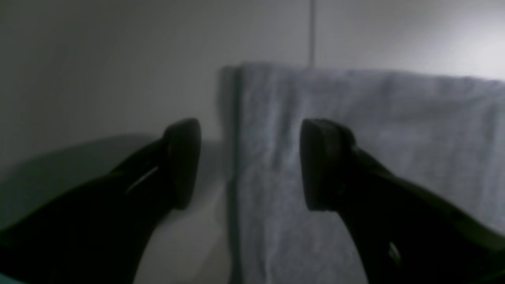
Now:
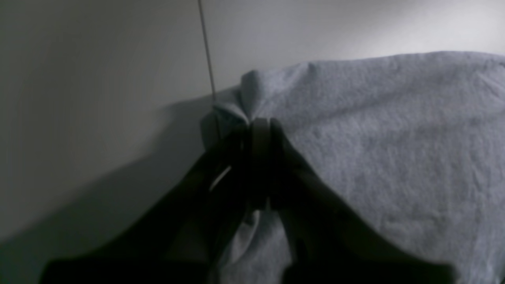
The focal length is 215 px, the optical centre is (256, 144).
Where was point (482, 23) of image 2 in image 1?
out of view
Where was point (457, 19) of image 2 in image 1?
out of view
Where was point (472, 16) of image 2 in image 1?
out of view
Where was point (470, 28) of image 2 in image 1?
out of view
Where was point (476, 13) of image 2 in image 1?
out of view
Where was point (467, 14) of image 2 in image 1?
out of view
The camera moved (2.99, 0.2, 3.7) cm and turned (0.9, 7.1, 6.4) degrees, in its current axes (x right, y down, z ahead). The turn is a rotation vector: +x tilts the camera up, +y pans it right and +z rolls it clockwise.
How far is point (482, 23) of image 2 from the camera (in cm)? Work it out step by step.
In image 1: out of view, so can't triangulate
Estimated depth ≈ 17.5 cm
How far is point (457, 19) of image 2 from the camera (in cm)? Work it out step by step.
In image 1: out of view, so can't triangulate
Estimated depth ≈ 16.9 cm
